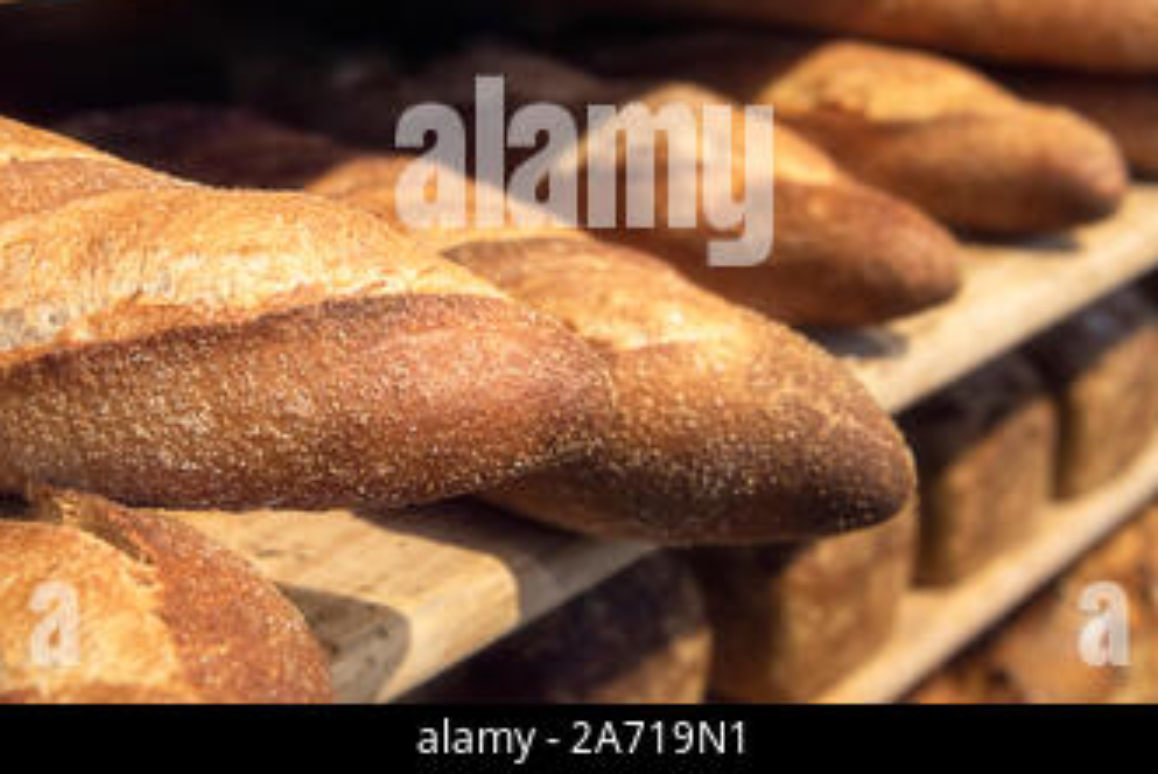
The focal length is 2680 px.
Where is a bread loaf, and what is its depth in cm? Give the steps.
Location: (662, 348)
Endpoints: (103, 117), (886, 516)
Apparent span = √((886 − 103)² + (516 − 117)²) = 879 px
Actual span ≈ 27.7 cm
Distance from the camera = focal length × actual span ÷ apparent span = 2680 × 27.7 ÷ 879 = 84.5 cm
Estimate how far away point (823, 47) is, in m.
1.068
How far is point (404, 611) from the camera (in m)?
0.810
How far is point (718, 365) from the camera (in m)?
0.839
